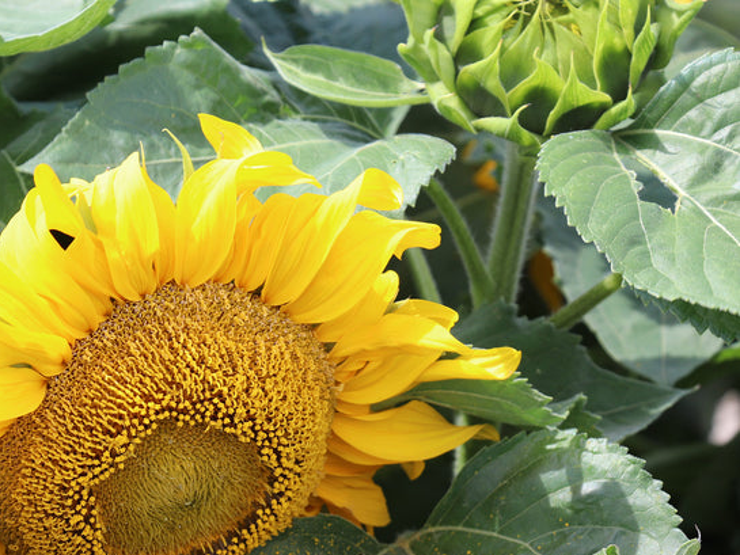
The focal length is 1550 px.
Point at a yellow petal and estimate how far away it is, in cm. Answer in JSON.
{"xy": [406, 432], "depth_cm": 58.2}
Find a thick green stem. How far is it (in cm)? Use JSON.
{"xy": [512, 221], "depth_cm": 64.2}
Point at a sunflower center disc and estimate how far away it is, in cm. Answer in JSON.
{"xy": [166, 445], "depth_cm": 55.0}
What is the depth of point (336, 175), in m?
0.57
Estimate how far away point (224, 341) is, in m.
0.54
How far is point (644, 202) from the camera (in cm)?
53.8
